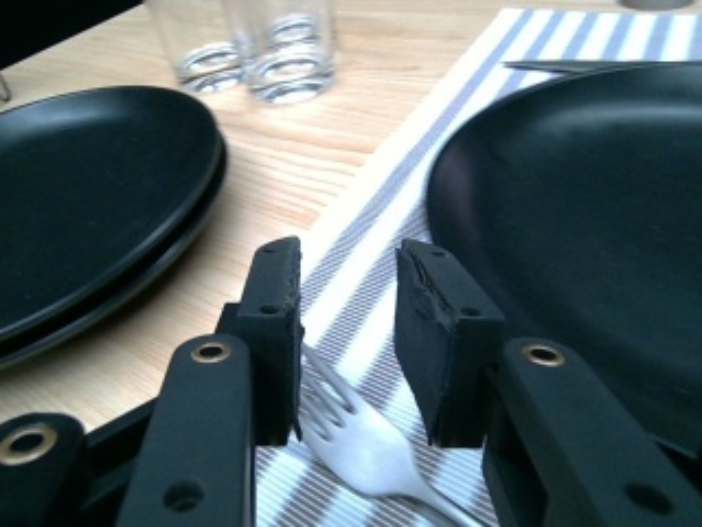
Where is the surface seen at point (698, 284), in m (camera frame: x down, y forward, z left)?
(0.007, 0.173, -0.119)

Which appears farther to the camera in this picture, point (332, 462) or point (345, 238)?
point (345, 238)

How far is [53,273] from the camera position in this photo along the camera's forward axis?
7.58 inches

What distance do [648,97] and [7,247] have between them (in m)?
0.312

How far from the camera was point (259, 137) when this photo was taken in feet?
0.970

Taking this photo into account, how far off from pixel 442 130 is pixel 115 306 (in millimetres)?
196

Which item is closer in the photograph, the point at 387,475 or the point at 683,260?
the point at 387,475

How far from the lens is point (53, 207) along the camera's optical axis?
230 mm

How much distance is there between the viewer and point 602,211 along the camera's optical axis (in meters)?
0.202

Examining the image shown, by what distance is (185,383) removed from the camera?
62mm

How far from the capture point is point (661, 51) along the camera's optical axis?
31.4 cm

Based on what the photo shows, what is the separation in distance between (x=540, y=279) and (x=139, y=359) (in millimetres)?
153

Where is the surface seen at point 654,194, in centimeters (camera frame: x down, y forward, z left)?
(-2.9, 20.7, -12.5)

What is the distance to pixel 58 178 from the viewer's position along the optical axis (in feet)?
0.815

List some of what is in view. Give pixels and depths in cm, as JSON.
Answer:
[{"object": "fork", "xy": [363, 440], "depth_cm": 14.7}]

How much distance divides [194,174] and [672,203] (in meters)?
0.201

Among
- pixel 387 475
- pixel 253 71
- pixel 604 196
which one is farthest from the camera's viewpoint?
pixel 253 71

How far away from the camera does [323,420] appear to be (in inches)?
6.05
